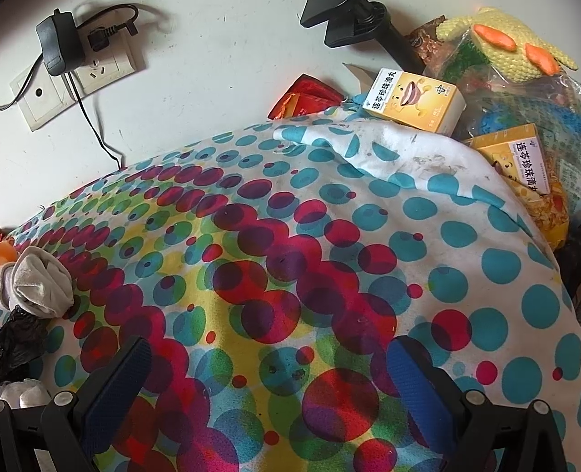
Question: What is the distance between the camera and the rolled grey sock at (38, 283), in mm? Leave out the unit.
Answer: 136

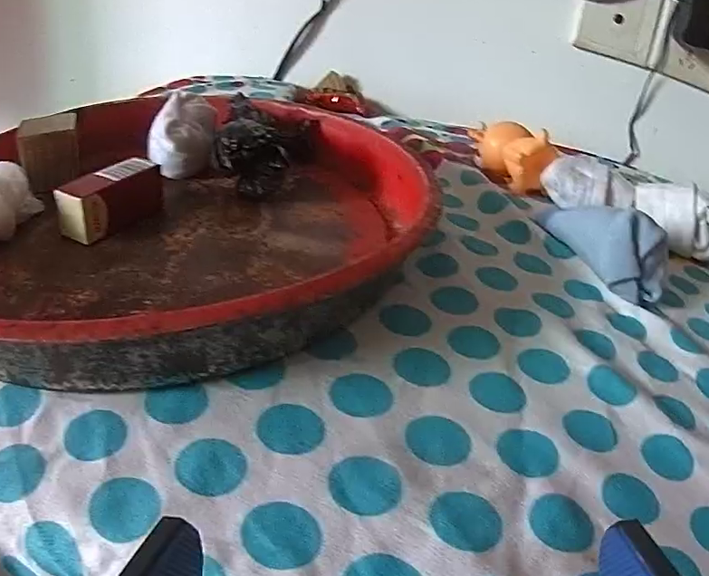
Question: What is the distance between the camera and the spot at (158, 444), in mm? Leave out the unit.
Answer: 182

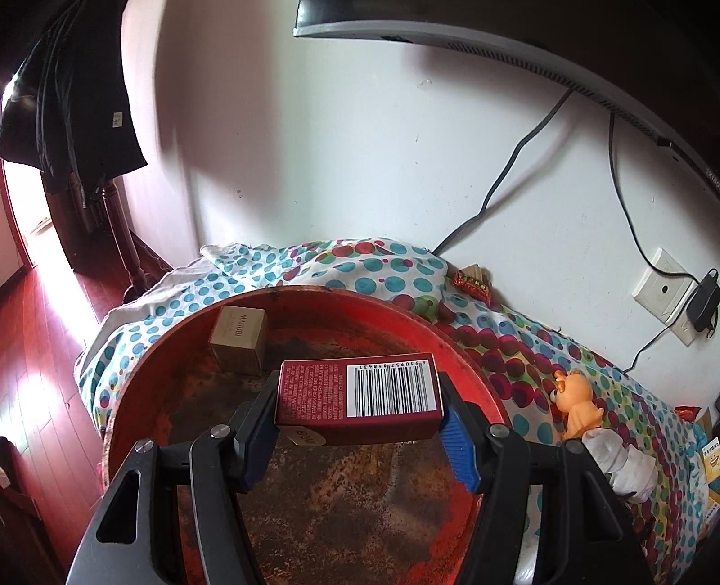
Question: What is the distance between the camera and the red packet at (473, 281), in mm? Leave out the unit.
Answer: 369

